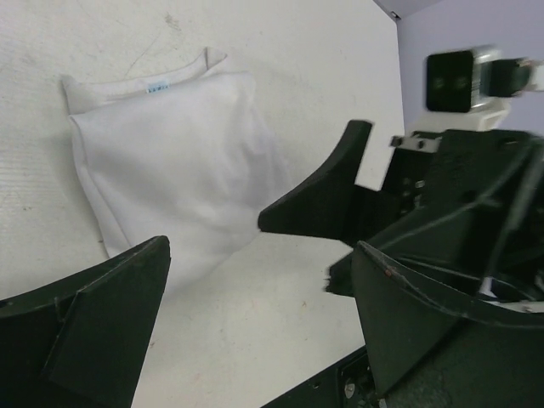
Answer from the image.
* **fingertips → the white cloth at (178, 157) (m):** 0.23
